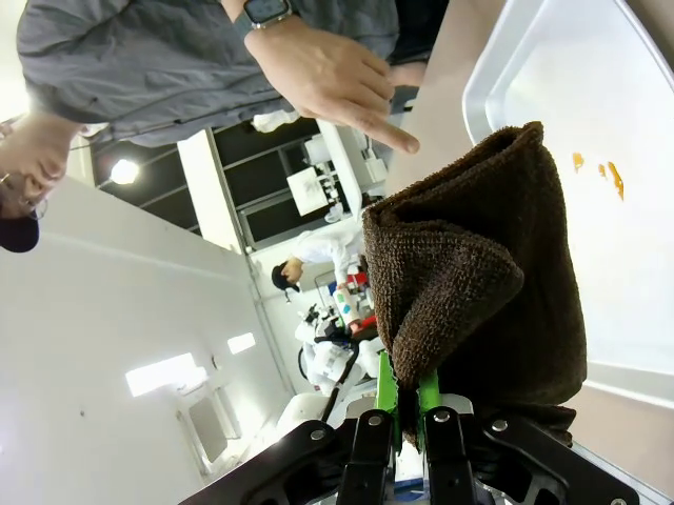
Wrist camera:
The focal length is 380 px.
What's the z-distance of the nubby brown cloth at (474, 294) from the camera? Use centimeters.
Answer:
Depth: 10.9 centimeters.
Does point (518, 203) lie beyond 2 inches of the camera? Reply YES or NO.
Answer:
YES
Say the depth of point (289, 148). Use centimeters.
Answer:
Close to 639.5 centimeters.
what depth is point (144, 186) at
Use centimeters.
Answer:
Point (144, 186) sits about 562.6 centimeters away.
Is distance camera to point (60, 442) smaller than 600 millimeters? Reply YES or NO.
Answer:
NO
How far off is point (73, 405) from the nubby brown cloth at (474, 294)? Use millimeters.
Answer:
About 2196 millimeters.
